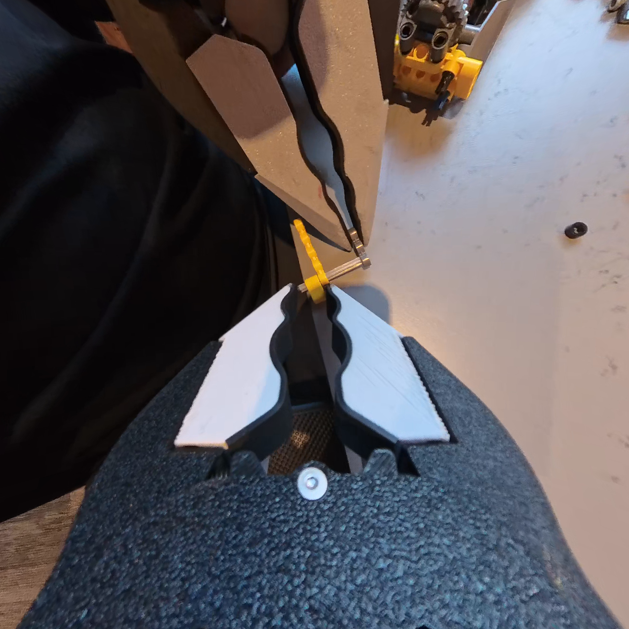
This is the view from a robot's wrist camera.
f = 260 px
Q1. How far are the spot at [452, 269] and the spot at [38, 100] from each other (inches)?
A1. 8.7 inches.

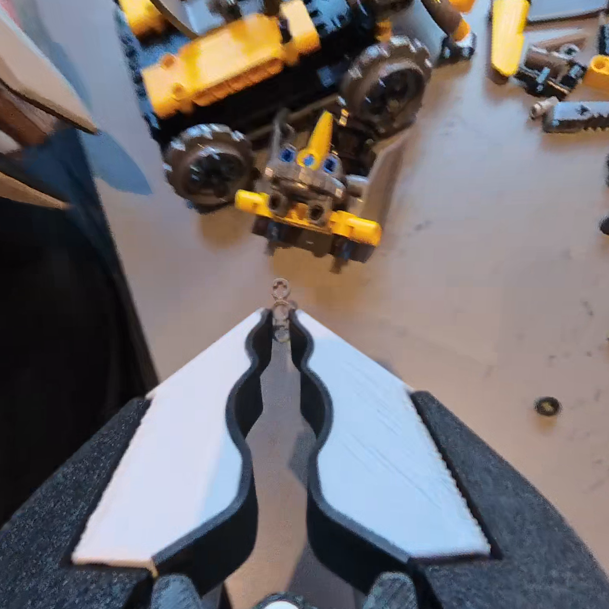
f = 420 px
Q2. How far are the spot at [297, 300] and the spot at [454, 519] from each other (inches)?
A2. 5.2 inches.

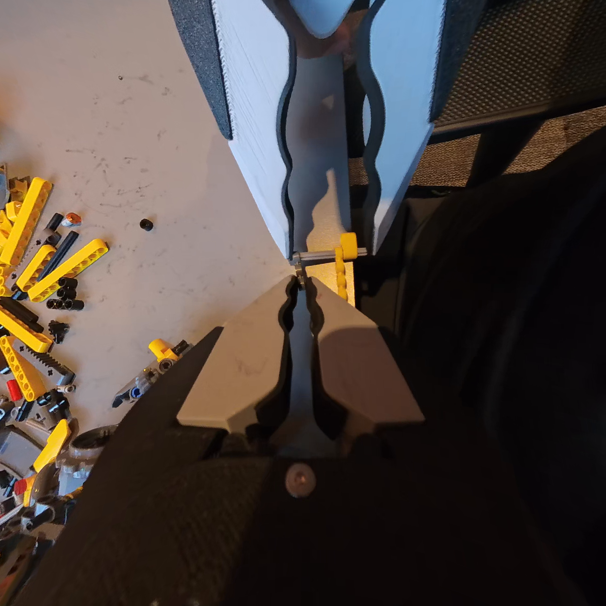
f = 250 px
Q3. How far are the spot at [39, 511] and the spot at [520, 511] from each other (inches)?
A3. 8.2 inches.

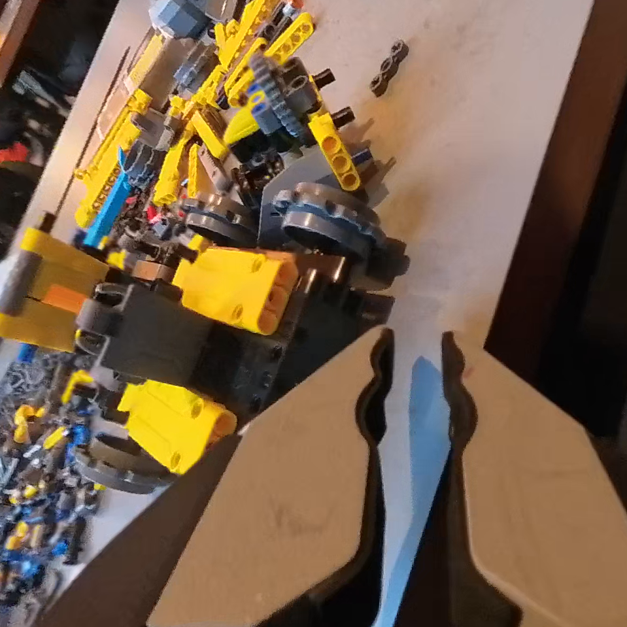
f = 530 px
Q4. How far are the spot at [357, 53] and the spot at [420, 89] from each other (inches)?
A4. 2.5 inches.

